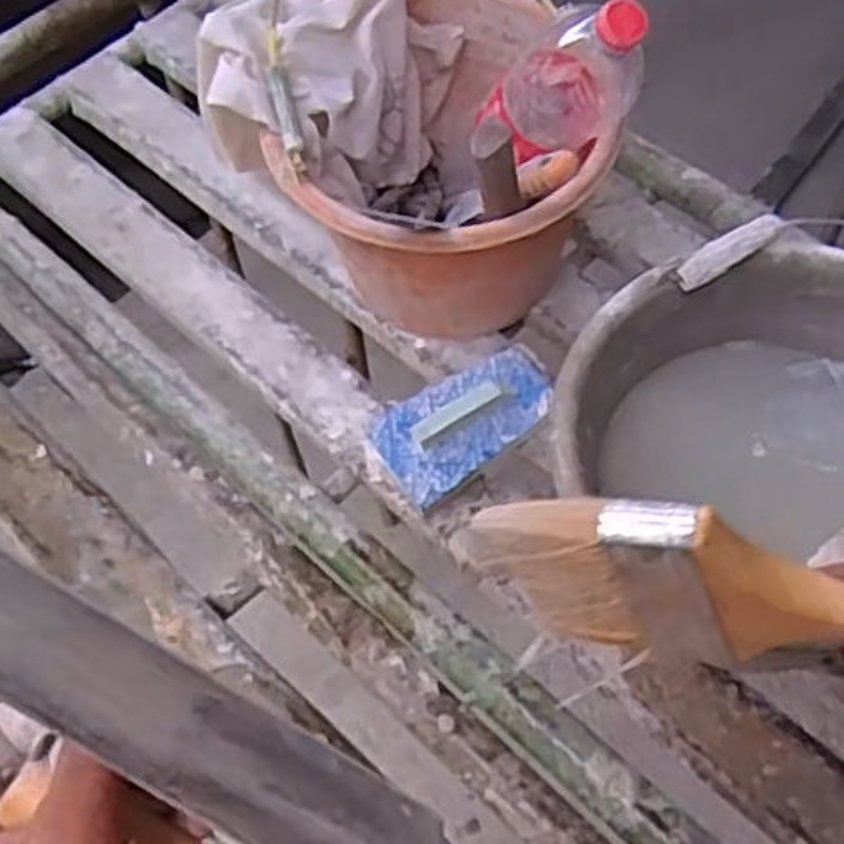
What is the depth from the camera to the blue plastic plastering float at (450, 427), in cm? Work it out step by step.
Edges: (389, 472), (542, 368)
Real span across the line of sight ≈ 15.0 cm
Span in pixels = √((542 - 389)² + (472 - 368)²) = 185 px
Focal length ≈ 1040 px
Distance = focal length · real span / span in pixels = 1040 · 15.0 / 185 = 84.3 cm
